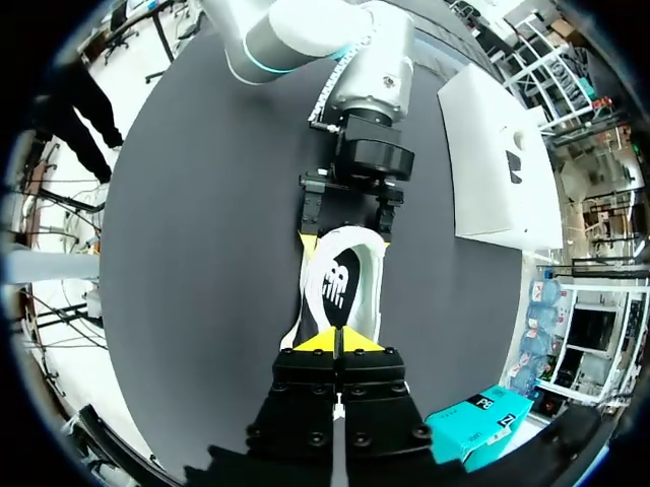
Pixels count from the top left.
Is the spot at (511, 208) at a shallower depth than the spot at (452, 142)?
yes
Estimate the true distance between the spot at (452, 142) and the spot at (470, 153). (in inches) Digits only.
2.7
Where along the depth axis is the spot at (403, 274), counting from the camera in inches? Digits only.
13.2
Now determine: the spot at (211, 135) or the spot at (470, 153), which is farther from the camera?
spot at (470, 153)
